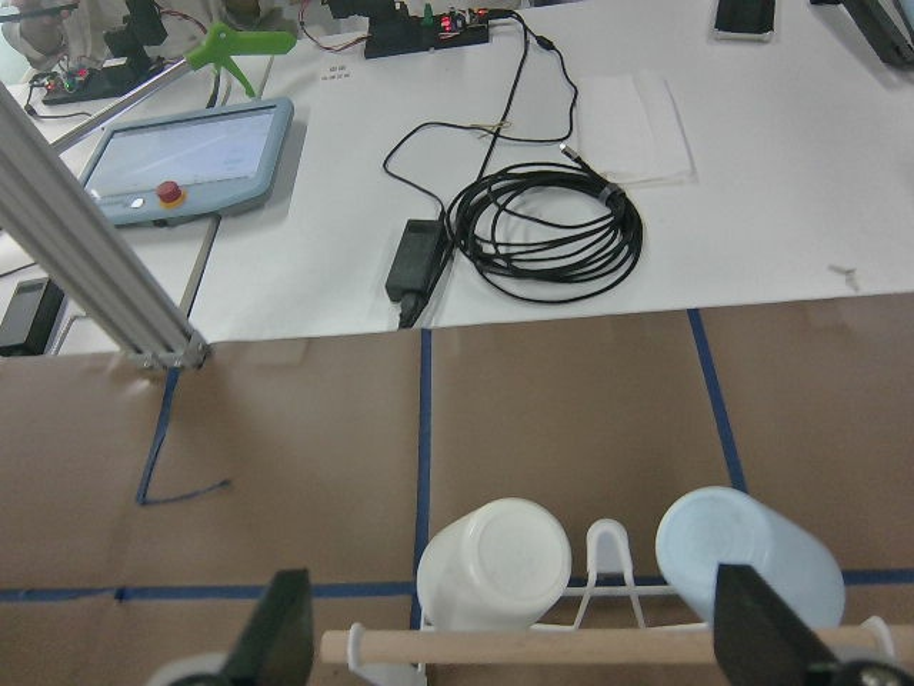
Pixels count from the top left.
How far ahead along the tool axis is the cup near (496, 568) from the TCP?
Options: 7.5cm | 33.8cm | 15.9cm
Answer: 15.9cm
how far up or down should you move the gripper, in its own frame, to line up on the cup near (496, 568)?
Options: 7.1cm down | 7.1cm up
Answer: 7.1cm down
